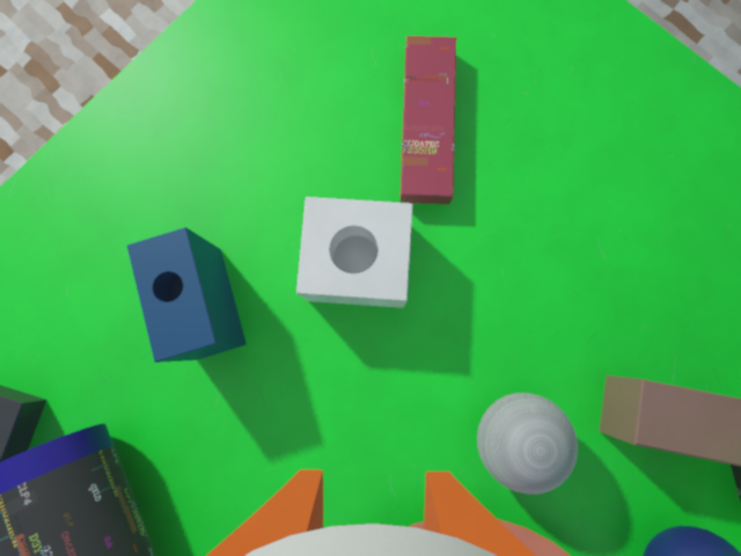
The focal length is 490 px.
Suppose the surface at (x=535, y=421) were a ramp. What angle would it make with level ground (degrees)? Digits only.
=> 34
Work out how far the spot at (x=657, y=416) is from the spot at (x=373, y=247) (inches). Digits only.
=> 8
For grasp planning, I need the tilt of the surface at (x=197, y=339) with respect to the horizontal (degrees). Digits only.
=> 0
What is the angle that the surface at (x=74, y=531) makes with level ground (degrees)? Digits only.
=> 37
